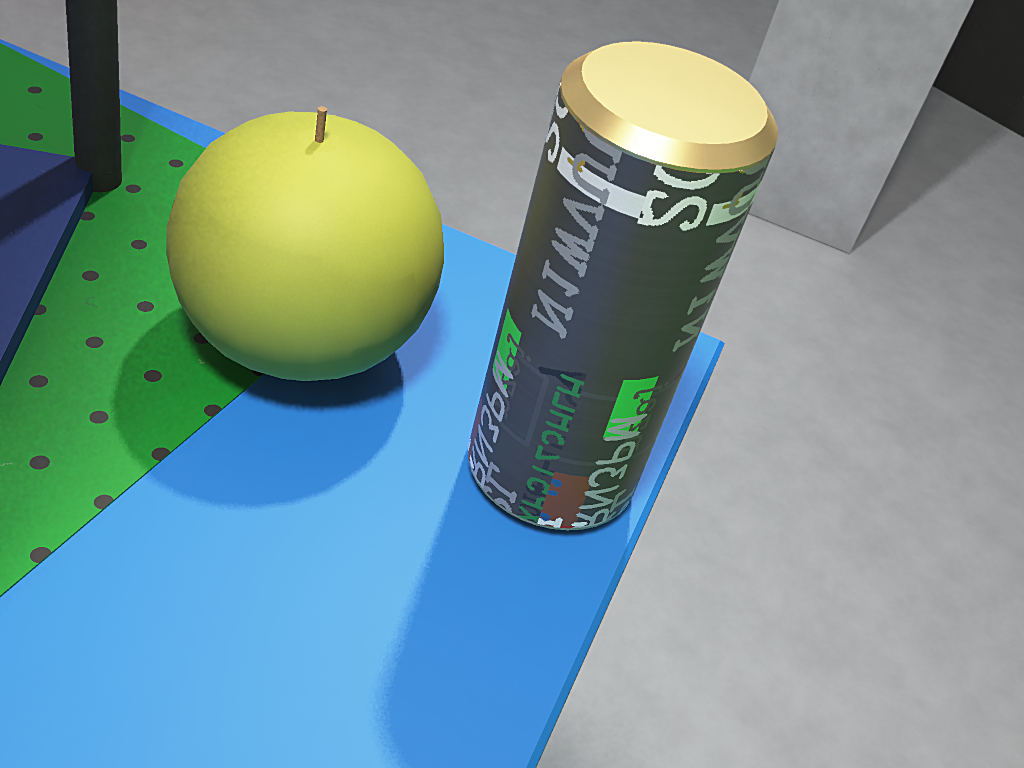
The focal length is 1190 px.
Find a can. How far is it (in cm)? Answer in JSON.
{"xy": [614, 276], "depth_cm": 28.3}
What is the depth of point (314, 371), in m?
0.345
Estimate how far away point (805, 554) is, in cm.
159.2
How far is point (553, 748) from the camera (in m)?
1.305
